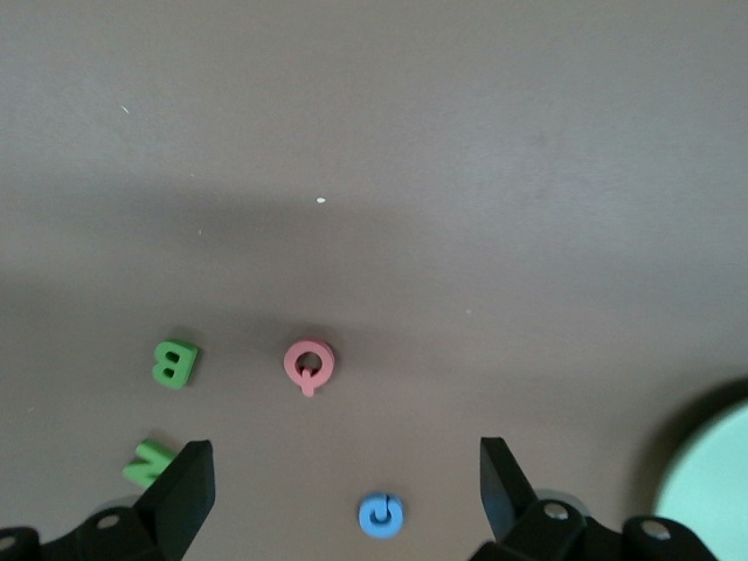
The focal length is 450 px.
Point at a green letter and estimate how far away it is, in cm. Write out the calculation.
Pixel: (175, 355)
Edges: (154, 356), (190, 369)
Size in the image = √((190 - 154)² + (369 - 356)²) = 38 px
Physical size ≈ 2.6 cm
Depth = focal length · physical size / size in the image = 450 · 2.6 / 38 = 30.8 cm
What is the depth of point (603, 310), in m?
0.30
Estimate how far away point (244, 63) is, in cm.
27.4
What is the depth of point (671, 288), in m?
0.29
